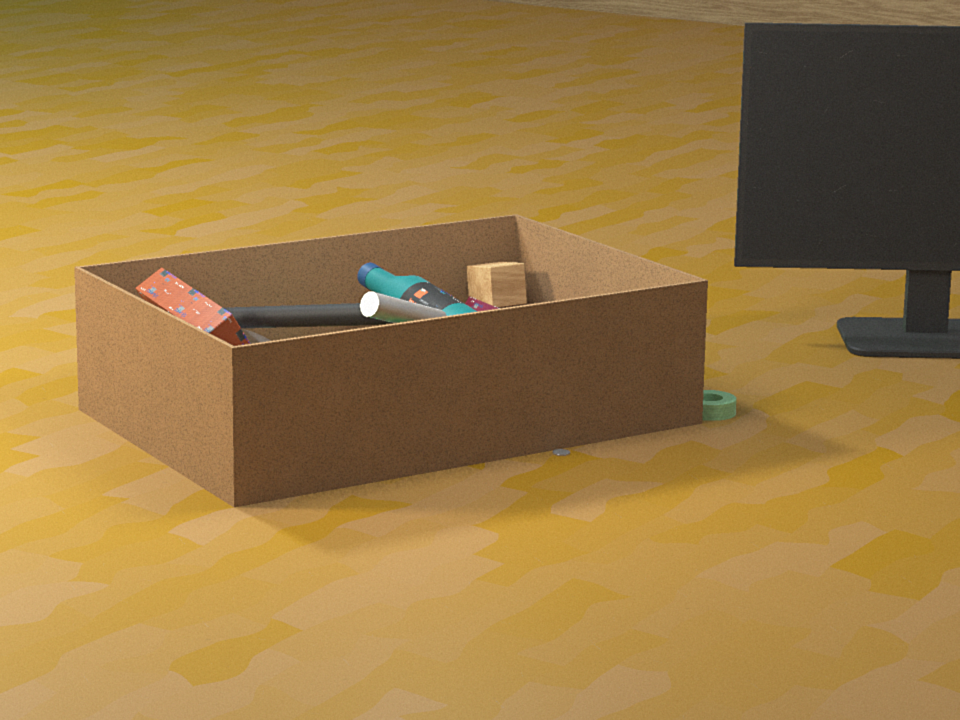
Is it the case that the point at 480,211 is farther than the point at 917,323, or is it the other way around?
the point at 480,211

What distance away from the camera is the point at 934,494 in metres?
2.620

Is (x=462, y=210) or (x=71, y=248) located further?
(x=462, y=210)

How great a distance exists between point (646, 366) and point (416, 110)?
2.143 m

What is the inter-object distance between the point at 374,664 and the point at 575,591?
0.847 ft

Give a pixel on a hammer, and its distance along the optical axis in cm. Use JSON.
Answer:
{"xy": [335, 314], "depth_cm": 275.3}

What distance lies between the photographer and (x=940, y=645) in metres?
2.211

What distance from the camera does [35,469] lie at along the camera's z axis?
2.656 m

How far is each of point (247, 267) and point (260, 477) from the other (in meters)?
0.453

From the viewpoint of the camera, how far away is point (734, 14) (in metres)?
6.095

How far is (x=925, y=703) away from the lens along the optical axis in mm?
2086

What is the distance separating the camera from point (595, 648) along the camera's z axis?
2192mm

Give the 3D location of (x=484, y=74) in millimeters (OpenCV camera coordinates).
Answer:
(10, -610, 5296)

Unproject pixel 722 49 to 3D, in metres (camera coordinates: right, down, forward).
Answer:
(0.558, -0.714, 5.700)

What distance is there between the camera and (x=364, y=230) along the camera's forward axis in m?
3.809

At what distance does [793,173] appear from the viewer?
3.162 m

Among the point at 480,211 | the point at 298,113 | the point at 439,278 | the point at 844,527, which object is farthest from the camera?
the point at 298,113

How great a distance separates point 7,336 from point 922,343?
1.173 metres
